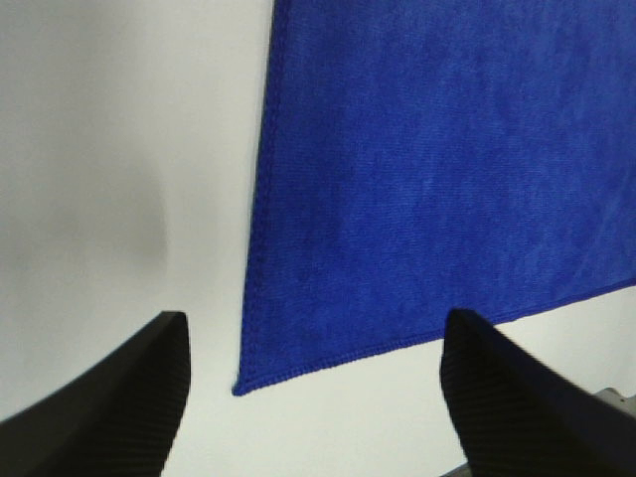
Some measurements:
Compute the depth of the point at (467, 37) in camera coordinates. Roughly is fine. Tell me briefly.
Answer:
0.20 m from the camera.
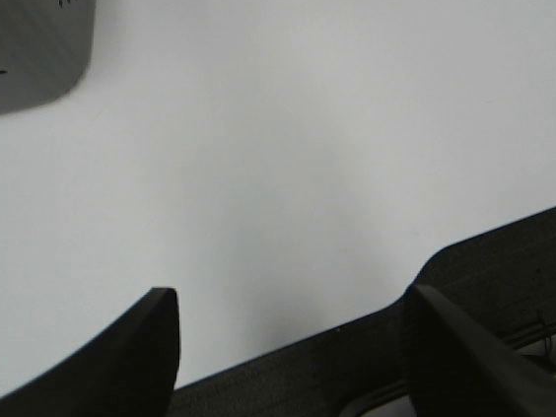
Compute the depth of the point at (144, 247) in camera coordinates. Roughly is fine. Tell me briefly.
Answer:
0.35 m from the camera.
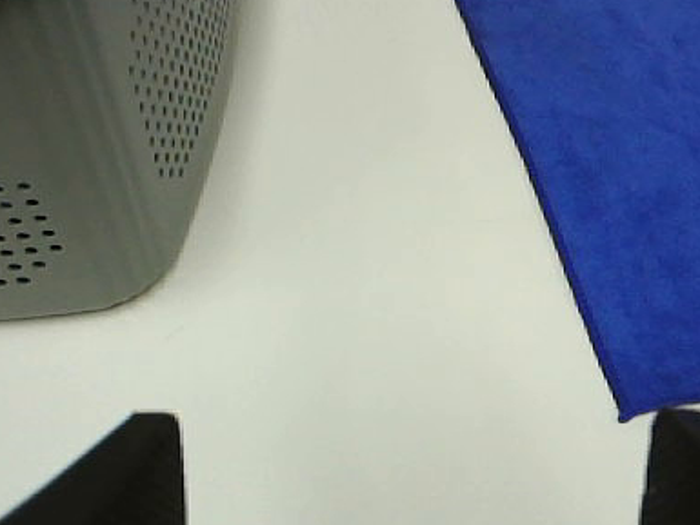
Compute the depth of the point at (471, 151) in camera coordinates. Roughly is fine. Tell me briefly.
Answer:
0.51 m from the camera.
